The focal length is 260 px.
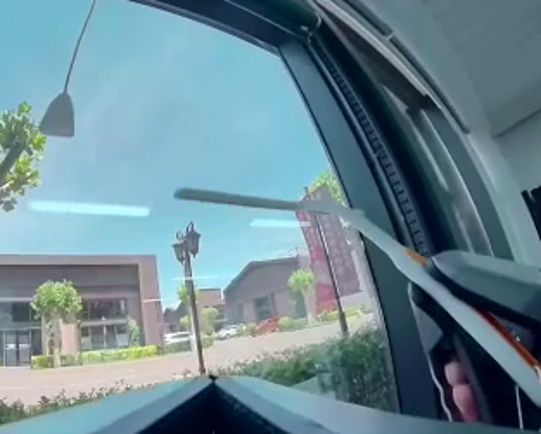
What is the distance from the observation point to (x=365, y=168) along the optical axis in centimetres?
38.7

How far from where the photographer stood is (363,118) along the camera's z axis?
0.40 m

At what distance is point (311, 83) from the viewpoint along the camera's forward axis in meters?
0.47

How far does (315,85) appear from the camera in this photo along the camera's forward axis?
46.6cm

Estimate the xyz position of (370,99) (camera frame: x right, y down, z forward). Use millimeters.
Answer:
(170, -195, 425)

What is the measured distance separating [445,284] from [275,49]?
57.3 cm

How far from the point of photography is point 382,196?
1.202ft

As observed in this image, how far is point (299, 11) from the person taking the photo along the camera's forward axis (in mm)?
464

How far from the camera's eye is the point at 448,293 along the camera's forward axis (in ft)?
0.45

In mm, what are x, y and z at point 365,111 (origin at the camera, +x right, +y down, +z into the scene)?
(150, -164, 402)

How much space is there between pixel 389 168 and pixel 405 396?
1.010 ft

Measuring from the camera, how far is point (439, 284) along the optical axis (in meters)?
0.14

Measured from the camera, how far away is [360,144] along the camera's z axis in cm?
39.8

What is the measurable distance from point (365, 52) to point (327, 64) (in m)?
1.24

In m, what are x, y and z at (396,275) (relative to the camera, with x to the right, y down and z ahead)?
(0.169, 0.074, 0.336)
